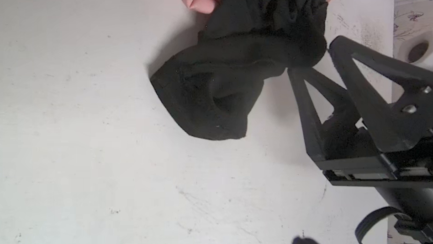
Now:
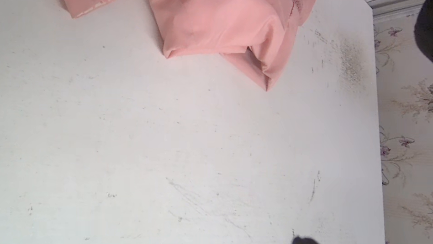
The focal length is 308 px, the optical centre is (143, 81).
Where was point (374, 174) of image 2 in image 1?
hidden
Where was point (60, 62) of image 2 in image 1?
[56, 57]
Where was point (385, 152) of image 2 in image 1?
hidden
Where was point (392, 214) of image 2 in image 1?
hidden
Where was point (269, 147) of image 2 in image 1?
[285, 145]
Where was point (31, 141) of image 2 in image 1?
[19, 155]
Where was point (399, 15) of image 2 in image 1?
out of view
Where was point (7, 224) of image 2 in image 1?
out of view
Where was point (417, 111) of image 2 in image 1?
out of view
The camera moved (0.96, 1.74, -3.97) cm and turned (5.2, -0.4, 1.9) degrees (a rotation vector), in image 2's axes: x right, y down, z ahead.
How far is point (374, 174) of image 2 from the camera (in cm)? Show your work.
Same point in image 1: hidden, so can't triangulate
Depth: about 58.9 cm
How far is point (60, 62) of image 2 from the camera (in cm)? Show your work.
Same point in image 1: (56, 57)
Lens distortion: small
Corrected for the turn = (56, 57) rotated by (-5.2, 0.4, -1.9) degrees = (58, 88)
Disparity in y = 88 - 62 = 26 px
Pixels from centre = 88 - 81 = 7 px
Depth = (focal length * move down - pixels from centre * move ahead) / disparity = (308 * 1.74 - 7 * (-3.97)) / 26 = (535.92 - (-27.79)) / 26 = 563.71 / 26 = 21.7 cm
